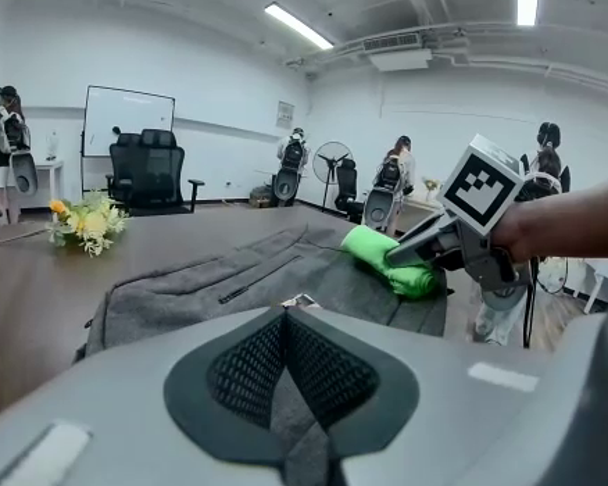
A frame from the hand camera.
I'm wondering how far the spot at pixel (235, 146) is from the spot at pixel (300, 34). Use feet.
roughly 8 ft
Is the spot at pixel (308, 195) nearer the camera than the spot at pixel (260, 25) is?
no
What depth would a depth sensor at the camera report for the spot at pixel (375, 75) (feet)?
roughly 10 ft
